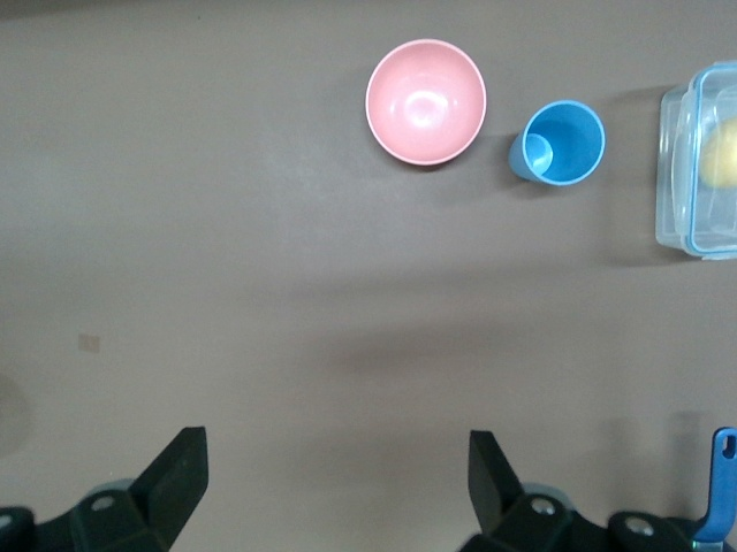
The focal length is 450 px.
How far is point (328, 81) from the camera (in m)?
0.550
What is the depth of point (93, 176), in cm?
57.6
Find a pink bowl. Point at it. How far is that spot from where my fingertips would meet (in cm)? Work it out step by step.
Where the fingertips would meet: pixel (342, 439), depth ≈ 16.4 cm
Pink bowl: pixel (425, 102), depth ≈ 53.8 cm
Ahead = object depth − fingertip depth = 53.8 − 16.4 = 37.4 cm
Right of the fingertips ≈ 7.6 cm
Down from the fingertips ≈ -27.2 cm
Distance = √(ahead² + right² + down²) = √(37.4² + 7.6² + (-27.2)²) = 46.9 cm
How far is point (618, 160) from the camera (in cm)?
55.2
